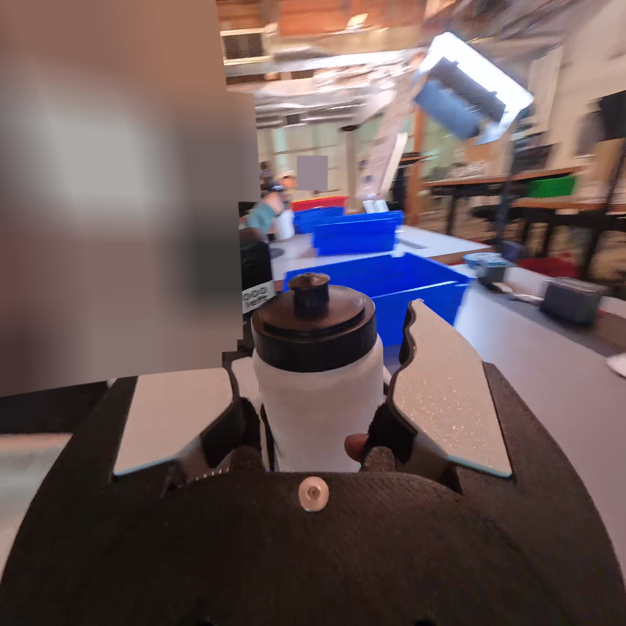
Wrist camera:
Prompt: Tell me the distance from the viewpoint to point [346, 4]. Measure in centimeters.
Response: about 390.4 cm

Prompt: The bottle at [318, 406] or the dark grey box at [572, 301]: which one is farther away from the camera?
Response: the dark grey box

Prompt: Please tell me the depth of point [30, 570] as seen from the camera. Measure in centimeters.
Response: about 4.3 cm

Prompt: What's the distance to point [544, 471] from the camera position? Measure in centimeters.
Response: about 5.8 cm

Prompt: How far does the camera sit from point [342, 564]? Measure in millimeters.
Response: about 42 mm

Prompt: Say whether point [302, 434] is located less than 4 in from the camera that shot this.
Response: no

